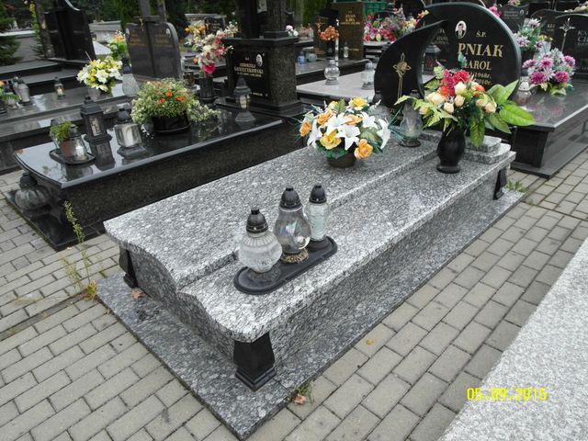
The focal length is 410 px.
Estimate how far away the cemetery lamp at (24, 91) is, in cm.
455.9
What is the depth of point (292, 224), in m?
1.613
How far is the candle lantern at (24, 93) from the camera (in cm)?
455.9
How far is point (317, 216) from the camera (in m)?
1.754
